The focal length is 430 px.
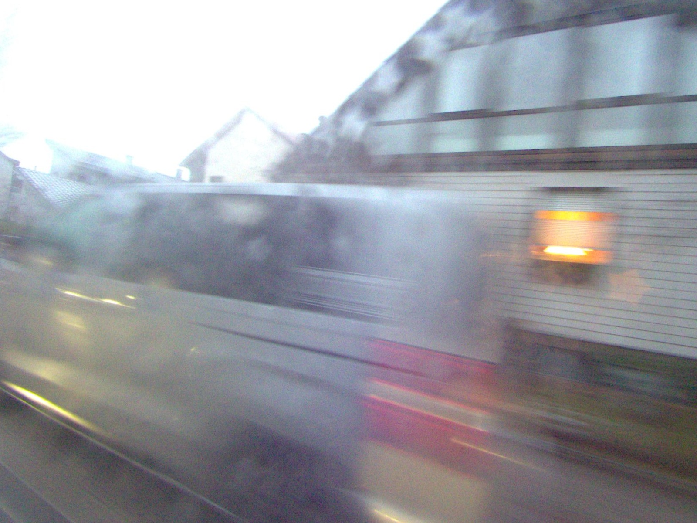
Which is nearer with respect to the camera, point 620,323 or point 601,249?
point 620,323

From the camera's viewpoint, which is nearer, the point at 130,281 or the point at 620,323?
the point at 130,281

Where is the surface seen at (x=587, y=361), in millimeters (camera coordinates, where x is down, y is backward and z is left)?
(1519, -6694, -3758)

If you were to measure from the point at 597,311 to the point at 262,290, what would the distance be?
6465 millimetres

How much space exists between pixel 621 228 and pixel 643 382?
2.70 m

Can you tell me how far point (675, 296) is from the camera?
6210 mm

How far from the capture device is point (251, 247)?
208cm

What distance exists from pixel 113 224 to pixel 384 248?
1.94 m

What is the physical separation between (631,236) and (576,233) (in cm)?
83

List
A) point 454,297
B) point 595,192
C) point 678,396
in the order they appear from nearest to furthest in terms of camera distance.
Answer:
point 454,297
point 678,396
point 595,192

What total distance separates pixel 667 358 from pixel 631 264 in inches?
54.8

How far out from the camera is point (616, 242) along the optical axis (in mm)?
6681

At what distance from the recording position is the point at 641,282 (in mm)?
6438

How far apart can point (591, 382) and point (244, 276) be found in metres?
6.50

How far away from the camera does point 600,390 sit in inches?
258

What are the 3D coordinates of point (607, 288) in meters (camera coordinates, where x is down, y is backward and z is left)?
(0.41, -6.68, -4.05)

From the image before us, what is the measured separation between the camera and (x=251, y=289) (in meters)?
2.05

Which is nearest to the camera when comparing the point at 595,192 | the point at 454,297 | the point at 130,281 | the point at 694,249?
the point at 454,297

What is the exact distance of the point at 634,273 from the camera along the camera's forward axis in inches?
256

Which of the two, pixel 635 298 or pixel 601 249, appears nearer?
pixel 635 298

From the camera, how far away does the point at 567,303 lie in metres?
6.95

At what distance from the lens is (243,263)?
6.84 feet

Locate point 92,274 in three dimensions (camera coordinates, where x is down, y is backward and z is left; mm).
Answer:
(81, -2743, 1624)
